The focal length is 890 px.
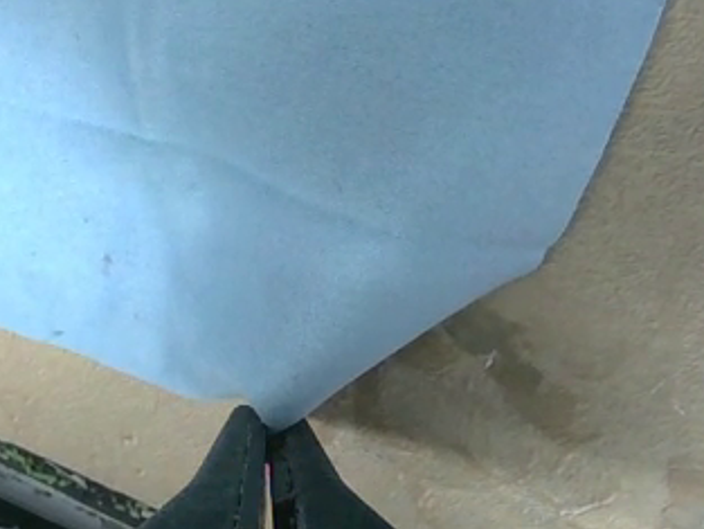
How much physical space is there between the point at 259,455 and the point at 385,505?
0.046m

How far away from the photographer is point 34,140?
0.483 feet

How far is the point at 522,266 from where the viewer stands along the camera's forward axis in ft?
0.416

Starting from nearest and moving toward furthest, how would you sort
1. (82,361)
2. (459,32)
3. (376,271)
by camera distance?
1. (459,32)
2. (376,271)
3. (82,361)

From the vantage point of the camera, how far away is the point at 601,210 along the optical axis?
0.119m

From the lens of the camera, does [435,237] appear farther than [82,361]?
No

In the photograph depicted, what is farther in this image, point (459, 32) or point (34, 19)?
point (34, 19)

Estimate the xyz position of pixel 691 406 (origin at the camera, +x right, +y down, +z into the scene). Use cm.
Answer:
(4.8, 2.0, 12.8)

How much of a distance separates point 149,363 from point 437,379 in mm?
56

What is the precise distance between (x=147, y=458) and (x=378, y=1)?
10.5 cm

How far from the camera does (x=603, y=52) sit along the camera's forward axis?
0.110 m

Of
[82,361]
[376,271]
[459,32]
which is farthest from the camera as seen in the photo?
[82,361]

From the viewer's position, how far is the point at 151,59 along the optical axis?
13.2 centimetres

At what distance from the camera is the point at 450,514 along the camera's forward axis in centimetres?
15.4

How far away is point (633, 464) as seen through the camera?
0.447 ft

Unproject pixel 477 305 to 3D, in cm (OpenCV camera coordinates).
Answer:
(1.8, 0.6, 13.2)

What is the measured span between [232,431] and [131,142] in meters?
0.048

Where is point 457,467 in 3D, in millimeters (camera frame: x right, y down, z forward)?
(18, 34, 149)

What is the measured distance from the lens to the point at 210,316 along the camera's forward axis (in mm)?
151

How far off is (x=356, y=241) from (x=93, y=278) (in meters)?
0.053

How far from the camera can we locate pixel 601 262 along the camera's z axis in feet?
0.402

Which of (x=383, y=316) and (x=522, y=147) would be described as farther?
(x=383, y=316)
